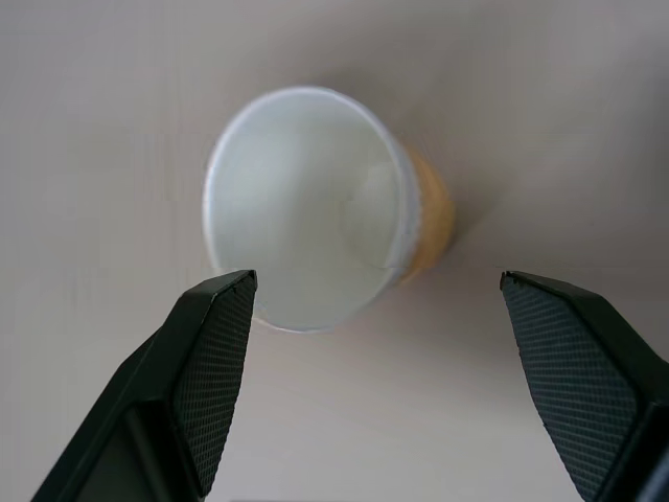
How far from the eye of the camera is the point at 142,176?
12.52 inches

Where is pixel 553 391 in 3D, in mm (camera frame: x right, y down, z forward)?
(43, 28, 81)

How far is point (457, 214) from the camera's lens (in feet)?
0.619

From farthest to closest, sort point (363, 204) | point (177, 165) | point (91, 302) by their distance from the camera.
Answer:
point (91, 302) > point (177, 165) > point (363, 204)

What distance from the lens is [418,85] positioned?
195 mm

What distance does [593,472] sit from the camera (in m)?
0.069

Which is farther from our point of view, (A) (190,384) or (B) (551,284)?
(B) (551,284)

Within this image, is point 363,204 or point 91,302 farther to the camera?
point 91,302

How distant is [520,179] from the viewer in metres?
0.176

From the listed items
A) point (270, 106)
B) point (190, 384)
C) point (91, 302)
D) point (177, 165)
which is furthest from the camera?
point (91, 302)

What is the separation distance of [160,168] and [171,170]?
1.4cm

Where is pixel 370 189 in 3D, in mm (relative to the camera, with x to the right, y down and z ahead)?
(18, -32, 209)

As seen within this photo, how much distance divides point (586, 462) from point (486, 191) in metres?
0.130

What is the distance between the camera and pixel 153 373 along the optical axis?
0.201 ft

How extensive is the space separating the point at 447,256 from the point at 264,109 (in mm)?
104

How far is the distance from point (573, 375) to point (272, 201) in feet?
0.406

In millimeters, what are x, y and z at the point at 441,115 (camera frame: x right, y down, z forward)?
(49, -64, 191)

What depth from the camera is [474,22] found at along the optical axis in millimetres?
181

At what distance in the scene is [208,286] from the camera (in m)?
0.088

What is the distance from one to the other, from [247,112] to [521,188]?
0.117m

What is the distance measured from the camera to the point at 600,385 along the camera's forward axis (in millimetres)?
67

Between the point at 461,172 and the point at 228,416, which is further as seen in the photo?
the point at 461,172

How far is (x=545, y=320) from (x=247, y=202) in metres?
0.113
